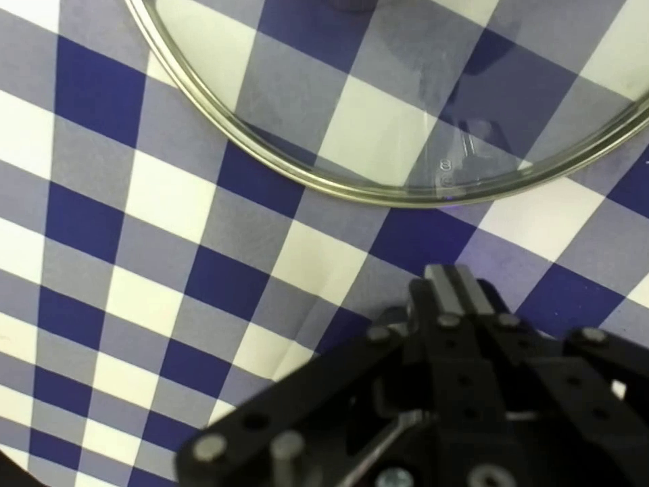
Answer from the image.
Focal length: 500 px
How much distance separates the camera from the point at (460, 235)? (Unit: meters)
0.25 m.
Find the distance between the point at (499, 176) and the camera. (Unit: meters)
0.23 m.
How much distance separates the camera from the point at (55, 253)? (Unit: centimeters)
31 cm.
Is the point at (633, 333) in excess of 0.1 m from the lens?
Yes.
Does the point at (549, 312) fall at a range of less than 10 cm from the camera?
No.
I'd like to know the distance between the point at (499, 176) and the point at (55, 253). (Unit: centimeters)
26 cm.
